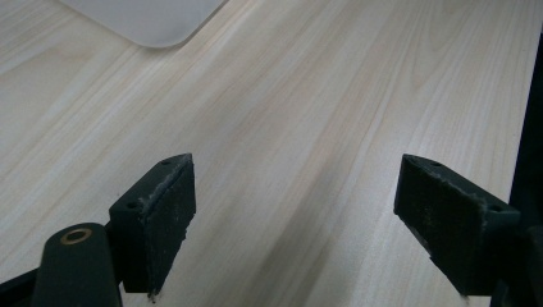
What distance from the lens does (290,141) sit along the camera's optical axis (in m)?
0.15

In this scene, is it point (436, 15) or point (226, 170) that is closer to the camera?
point (226, 170)

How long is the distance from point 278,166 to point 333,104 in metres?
0.05

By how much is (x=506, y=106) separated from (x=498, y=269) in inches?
6.30

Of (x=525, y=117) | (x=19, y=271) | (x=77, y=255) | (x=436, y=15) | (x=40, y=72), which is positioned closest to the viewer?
(x=77, y=255)

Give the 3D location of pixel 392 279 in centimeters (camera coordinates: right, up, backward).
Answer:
(5.6, -5.8, -12.7)

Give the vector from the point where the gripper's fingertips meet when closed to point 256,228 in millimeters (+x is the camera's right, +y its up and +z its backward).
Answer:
(-16, -27, -16)

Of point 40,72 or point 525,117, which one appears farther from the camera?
point 525,117

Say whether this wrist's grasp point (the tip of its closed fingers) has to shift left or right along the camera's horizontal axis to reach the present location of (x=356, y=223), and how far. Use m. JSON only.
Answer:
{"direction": "right", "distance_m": 0.032}

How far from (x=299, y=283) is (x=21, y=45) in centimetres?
19.2

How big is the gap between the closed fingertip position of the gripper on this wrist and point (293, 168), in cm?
3.0

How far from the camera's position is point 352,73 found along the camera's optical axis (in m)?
0.17

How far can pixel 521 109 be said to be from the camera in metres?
0.18

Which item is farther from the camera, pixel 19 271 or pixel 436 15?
pixel 436 15

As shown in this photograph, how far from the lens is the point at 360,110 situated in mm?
162

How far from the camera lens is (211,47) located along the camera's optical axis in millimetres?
167

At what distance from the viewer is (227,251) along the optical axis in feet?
0.41

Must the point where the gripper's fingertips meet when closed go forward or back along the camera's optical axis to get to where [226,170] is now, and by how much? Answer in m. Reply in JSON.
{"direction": "forward", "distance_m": 0.025}

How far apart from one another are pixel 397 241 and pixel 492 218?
0.08 meters

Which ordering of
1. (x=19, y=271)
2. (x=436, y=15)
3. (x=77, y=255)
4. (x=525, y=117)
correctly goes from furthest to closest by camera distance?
(x=436, y=15), (x=525, y=117), (x=19, y=271), (x=77, y=255)

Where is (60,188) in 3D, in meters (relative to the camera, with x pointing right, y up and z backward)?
(-0.096, -0.016, -0.126)

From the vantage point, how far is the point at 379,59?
179 mm

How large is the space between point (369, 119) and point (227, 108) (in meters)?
0.08

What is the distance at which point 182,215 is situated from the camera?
8.8cm

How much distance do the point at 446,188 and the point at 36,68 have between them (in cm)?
19.5

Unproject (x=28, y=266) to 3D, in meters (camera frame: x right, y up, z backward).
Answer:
(-0.099, -0.046, -0.113)

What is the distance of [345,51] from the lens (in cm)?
17.8
